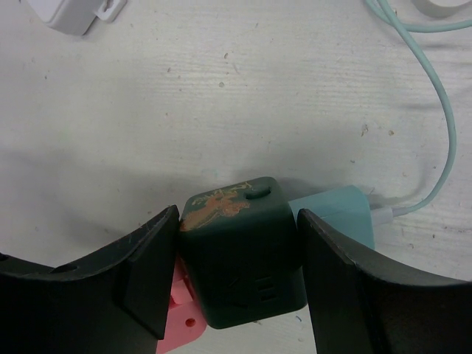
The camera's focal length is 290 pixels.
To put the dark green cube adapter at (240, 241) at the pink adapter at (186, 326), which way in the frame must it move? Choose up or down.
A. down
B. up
A
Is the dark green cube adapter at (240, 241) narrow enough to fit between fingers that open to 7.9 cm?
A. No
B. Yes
B
